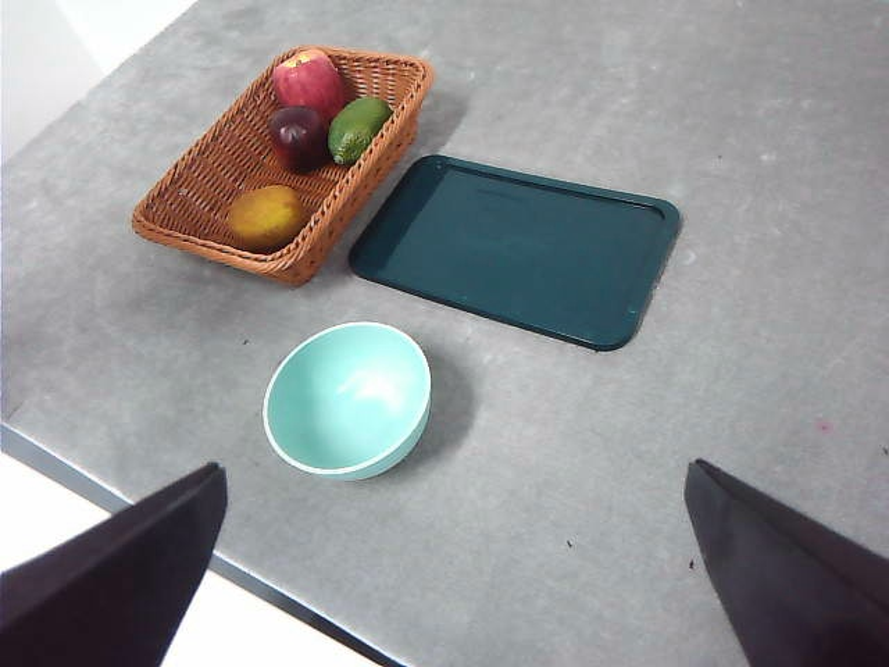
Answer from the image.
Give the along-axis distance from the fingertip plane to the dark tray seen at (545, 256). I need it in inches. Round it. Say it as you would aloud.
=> Seventeen inches
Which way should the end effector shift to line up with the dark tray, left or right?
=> Right
